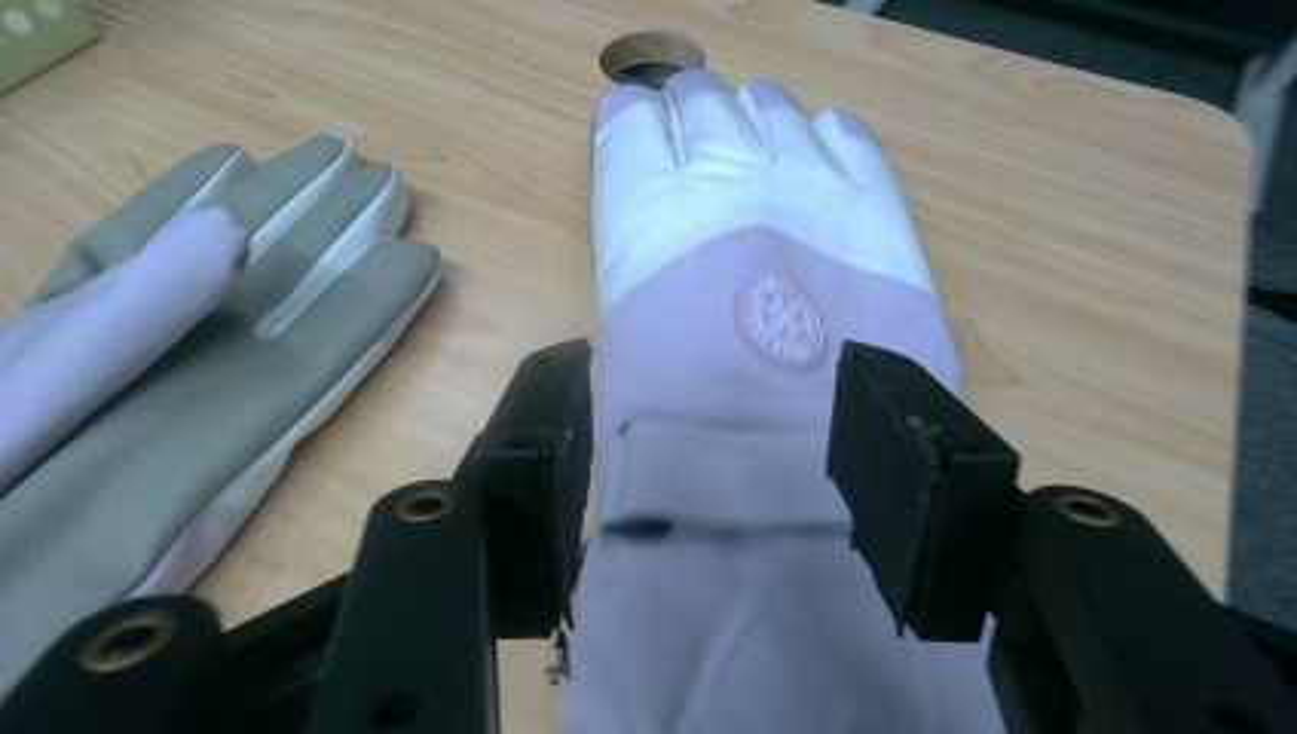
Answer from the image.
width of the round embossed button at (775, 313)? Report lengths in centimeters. 2.8
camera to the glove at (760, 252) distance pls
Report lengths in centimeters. 19.3
